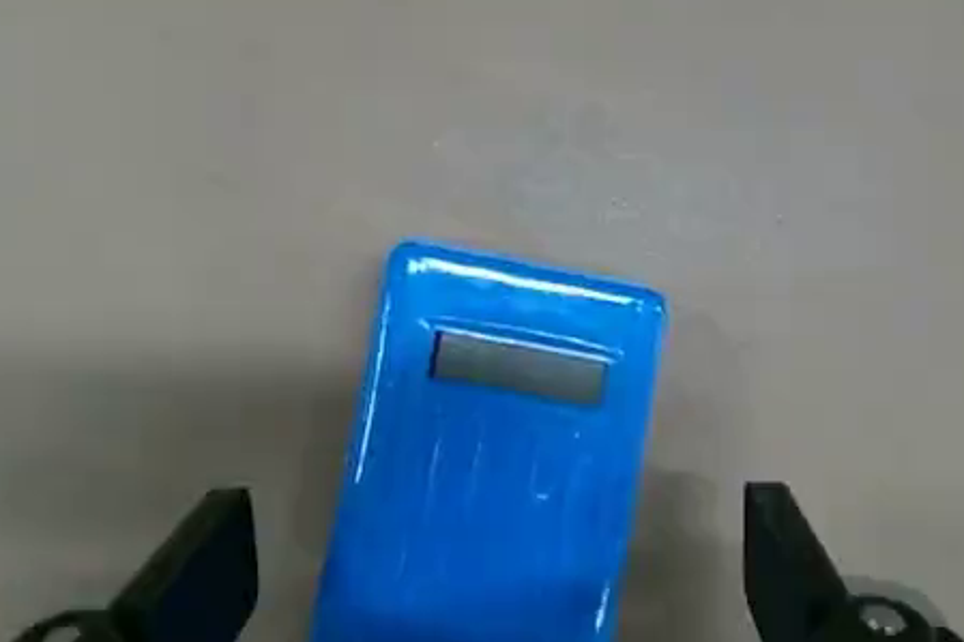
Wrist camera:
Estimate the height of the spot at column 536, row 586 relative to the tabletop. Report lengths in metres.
0.032 m
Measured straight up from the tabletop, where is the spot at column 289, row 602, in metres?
0.000 m
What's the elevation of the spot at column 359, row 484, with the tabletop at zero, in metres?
0.034 m
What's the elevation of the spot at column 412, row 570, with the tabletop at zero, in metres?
0.033 m
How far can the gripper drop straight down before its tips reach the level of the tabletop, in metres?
0.017 m
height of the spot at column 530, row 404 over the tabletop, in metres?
0.034 m
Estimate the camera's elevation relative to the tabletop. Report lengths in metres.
0.178 m
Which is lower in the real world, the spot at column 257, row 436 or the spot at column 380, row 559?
the spot at column 257, row 436
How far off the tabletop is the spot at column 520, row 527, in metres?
0.032 m
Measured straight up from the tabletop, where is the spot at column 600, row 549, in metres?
0.033 m
